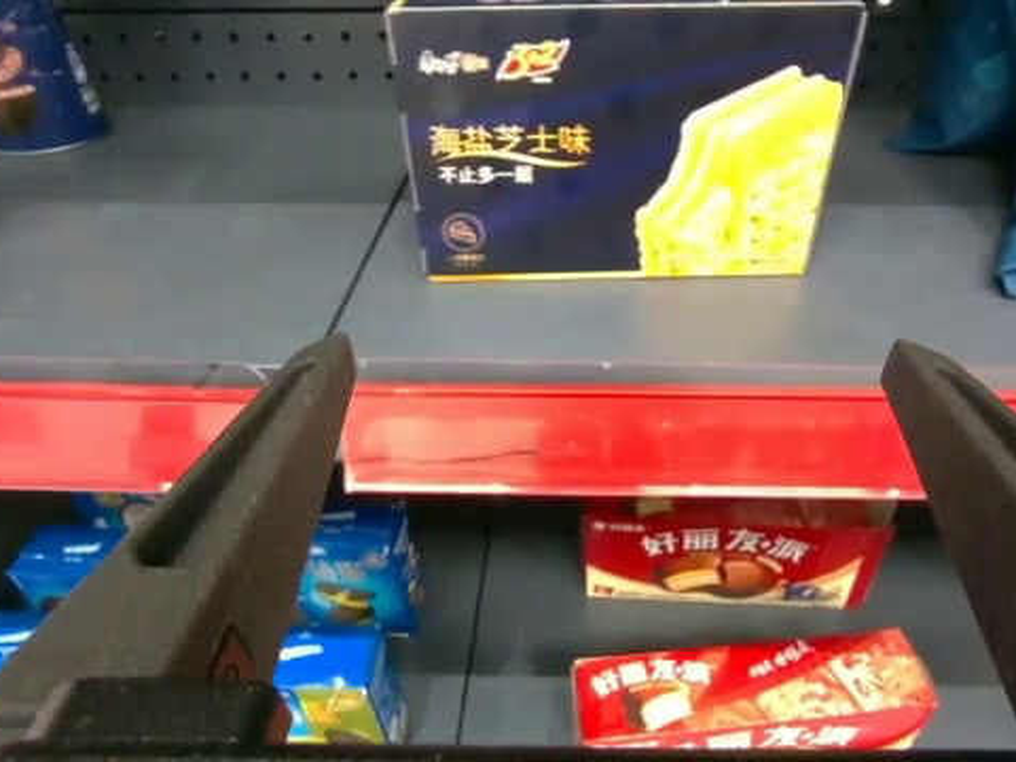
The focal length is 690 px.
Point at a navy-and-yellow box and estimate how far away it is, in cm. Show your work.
Location: (623, 125)
Endpoints: (405, 139), (835, 139)
Size in the image = 835 - 405 = 430 px
Actual size ≈ 18.7 cm
Depth = focal length × actual size / size in the image = 690 × 18.7 / 430 = 30.0 cm
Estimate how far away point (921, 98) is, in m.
0.496
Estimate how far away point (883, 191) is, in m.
0.417
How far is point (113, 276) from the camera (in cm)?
30.8
